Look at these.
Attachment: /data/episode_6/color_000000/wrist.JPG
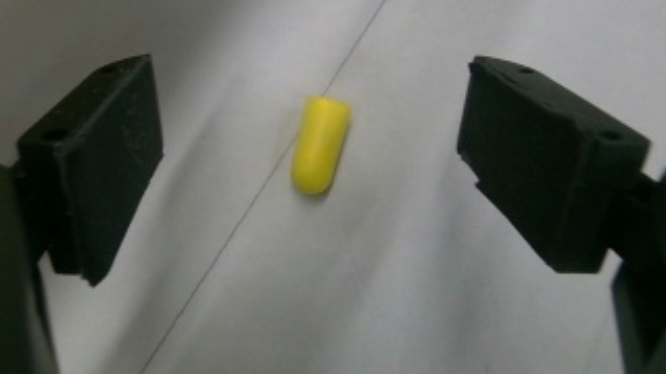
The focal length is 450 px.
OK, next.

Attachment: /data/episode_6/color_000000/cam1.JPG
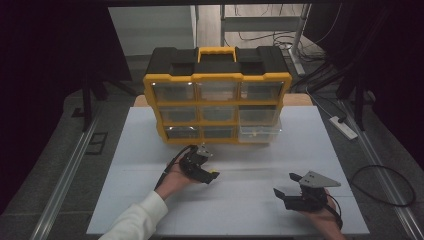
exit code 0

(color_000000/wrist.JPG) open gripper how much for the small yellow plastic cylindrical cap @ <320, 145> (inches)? Something like 0.5 inches.
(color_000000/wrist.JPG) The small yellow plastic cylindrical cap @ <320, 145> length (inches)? Approximately 1.0 inches.
